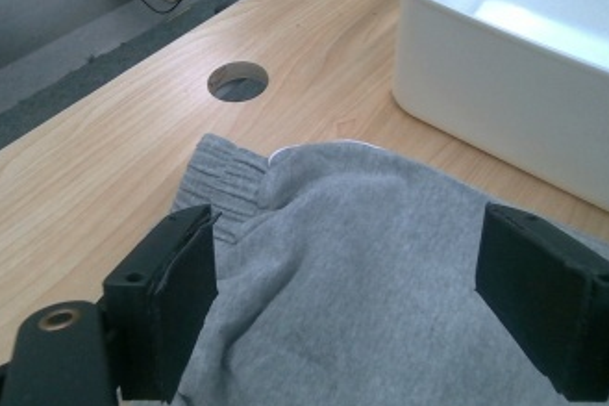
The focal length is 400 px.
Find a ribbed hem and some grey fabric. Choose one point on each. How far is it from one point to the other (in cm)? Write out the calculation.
Ribbed hem: pixel (226, 169), depth ≈ 20.7 cm
Grey fabric: pixel (356, 340), depth ≈ 17.3 cm
Gap across the image ≈ 9.9 cm
Depth gap = 20.7 - 17.3 = 3.4 cm
Total distance = √(gap across the image² + depth gap²) = √(9.9² + 3.4²) = 10.5 cm
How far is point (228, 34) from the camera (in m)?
0.361
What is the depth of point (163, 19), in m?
1.408
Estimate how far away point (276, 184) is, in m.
0.202
